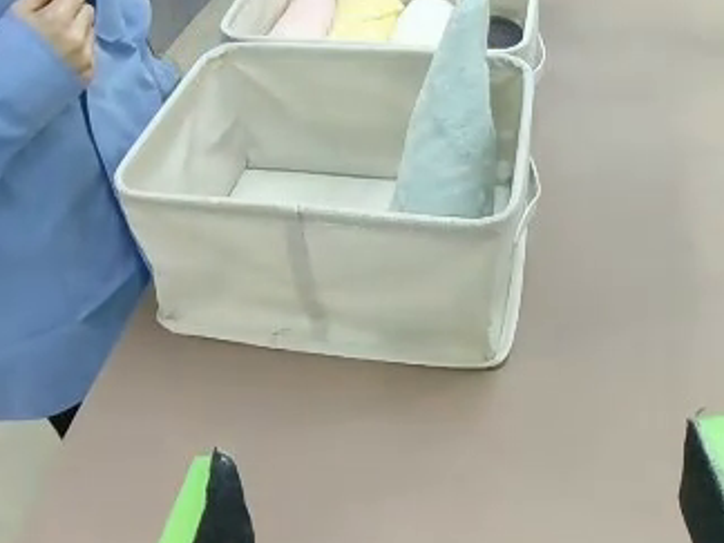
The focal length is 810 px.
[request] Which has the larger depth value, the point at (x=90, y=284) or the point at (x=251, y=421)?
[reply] The point at (x=90, y=284) is deeper.
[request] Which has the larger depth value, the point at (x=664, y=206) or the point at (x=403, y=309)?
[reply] The point at (x=664, y=206) is deeper.
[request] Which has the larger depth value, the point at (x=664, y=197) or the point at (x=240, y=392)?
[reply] The point at (x=664, y=197) is deeper.
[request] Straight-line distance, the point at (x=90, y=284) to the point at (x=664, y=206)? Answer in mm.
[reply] I get 555 millimeters.
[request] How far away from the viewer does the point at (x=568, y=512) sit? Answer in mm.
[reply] The depth is 498 millimeters.
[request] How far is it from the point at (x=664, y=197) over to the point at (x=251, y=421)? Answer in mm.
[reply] Roughly 423 millimeters in a straight line.
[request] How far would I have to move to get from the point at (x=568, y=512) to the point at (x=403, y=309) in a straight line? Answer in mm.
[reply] About 177 millimeters, straight-line.
